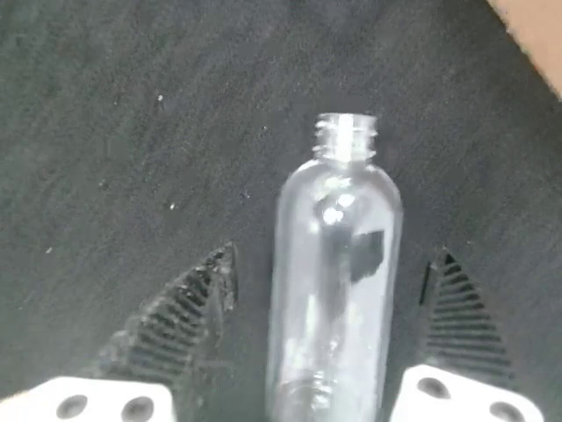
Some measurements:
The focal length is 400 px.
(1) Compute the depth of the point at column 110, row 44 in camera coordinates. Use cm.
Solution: 13.8
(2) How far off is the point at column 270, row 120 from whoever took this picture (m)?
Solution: 0.153
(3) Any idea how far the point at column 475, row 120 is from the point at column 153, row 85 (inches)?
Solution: 5.2
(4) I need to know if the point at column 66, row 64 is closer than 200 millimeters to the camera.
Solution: yes
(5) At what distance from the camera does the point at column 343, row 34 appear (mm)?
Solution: 154
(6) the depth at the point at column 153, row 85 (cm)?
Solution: 14.3
